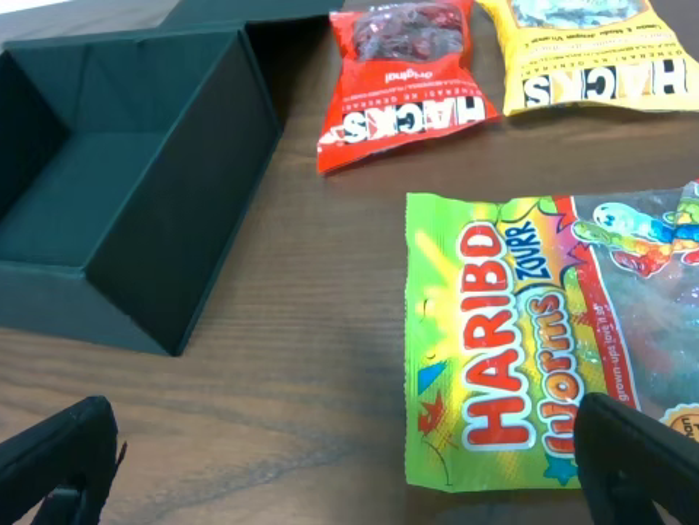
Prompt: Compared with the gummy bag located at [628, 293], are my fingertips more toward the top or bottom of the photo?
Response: The fingertips are closer to the bottom edge than the gummy bag located at [628, 293].

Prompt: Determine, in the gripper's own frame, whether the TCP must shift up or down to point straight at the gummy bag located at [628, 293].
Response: It's down.

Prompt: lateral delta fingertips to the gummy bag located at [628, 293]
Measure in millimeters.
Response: Probably 119mm right.

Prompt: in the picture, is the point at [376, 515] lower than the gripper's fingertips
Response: Yes.

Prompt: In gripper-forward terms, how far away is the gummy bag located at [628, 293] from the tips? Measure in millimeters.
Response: Roughly 99mm ahead of the tips.

